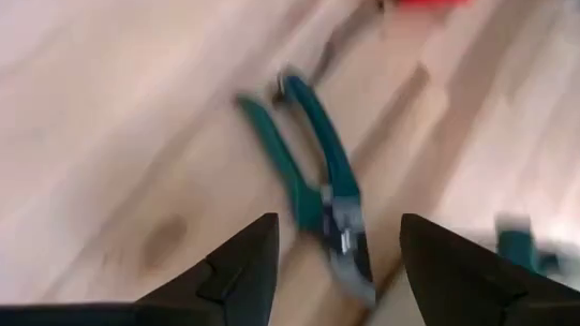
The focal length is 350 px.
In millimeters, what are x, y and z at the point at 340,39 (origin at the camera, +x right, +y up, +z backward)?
(40, 96, -269)

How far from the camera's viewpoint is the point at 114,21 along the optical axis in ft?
0.705

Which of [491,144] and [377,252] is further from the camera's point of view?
[491,144]

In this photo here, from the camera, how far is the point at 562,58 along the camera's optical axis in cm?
36.5

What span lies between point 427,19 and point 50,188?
1.006 ft

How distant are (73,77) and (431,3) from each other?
27.5cm

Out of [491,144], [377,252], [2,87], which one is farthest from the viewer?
[491,144]

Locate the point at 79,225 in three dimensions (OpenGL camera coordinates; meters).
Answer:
(-0.117, -0.035, -0.201)

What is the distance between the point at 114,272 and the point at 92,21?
14.6 cm

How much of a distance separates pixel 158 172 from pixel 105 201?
0.106 feet

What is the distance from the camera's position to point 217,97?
9.17 inches

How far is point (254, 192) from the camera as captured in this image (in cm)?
23.6

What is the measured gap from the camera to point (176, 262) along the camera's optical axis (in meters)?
0.216

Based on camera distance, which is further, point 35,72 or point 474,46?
point 474,46

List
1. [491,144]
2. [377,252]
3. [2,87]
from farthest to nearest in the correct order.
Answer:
[491,144] > [377,252] > [2,87]

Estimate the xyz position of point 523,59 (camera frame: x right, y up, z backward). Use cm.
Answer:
(24.1, 10.7, -34.2)

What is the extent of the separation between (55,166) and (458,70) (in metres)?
0.316

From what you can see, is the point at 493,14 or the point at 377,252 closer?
the point at 377,252

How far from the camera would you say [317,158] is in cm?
25.4

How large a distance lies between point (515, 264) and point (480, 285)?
1.3 cm

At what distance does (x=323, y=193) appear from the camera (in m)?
0.238

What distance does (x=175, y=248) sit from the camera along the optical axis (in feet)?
0.711

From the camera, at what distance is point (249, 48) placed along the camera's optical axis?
0.798ft
